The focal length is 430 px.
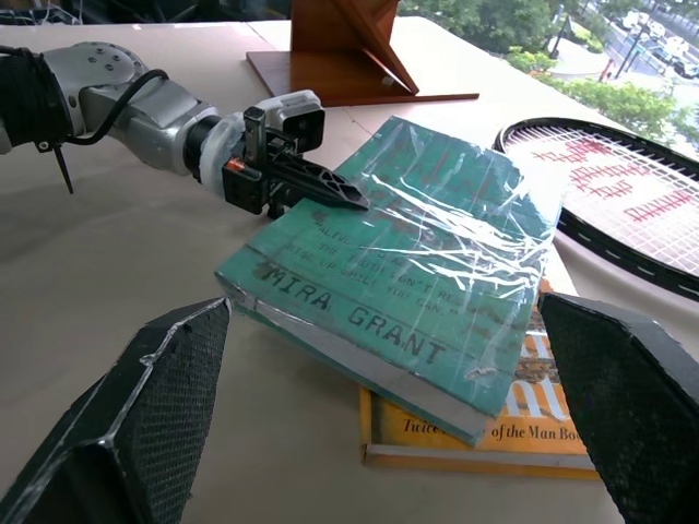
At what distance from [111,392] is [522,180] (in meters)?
0.304

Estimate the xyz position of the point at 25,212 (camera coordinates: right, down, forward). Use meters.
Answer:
(-0.243, -0.038, 0.324)

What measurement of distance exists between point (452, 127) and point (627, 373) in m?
0.491

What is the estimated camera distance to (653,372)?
64mm

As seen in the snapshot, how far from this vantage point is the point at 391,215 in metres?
0.261

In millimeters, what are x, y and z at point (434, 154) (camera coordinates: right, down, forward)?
(67, -81, 320)

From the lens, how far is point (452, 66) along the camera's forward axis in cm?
66.7

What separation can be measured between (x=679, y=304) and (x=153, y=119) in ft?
1.339

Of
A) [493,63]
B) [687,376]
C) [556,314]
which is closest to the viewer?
[687,376]

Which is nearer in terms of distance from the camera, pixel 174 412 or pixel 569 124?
pixel 174 412

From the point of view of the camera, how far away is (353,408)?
0.242m

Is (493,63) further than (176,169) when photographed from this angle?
Yes

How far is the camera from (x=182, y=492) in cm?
7.3

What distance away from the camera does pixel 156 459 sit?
6.5 centimetres

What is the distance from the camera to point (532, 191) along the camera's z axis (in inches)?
11.75

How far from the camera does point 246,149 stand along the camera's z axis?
0.274 metres

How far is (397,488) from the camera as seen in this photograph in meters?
0.214

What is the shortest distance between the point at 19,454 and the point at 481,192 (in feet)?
0.981

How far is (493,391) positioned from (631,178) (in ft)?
1.281

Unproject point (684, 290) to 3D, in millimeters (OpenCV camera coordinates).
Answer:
(253, 21, 317)

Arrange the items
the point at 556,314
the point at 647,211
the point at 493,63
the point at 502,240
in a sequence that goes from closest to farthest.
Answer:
the point at 556,314 → the point at 502,240 → the point at 647,211 → the point at 493,63

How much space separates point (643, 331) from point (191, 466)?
0.082 m
